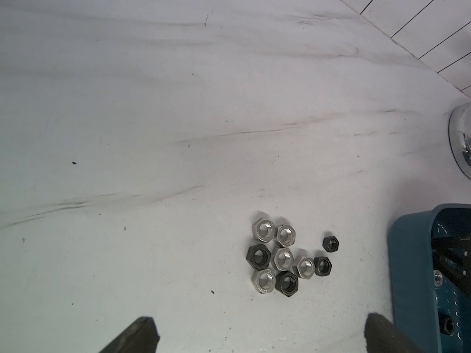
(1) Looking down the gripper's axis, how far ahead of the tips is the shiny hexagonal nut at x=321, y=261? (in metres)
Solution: approximately 0.146 metres
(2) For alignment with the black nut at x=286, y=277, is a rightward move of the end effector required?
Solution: yes
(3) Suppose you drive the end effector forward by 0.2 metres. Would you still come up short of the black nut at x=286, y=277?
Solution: no
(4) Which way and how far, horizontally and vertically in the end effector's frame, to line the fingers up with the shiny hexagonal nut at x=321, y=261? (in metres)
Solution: 0.084 metres right, 0.098 metres down
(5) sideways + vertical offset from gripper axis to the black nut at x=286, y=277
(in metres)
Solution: 0.039 metres right, 0.098 metres down
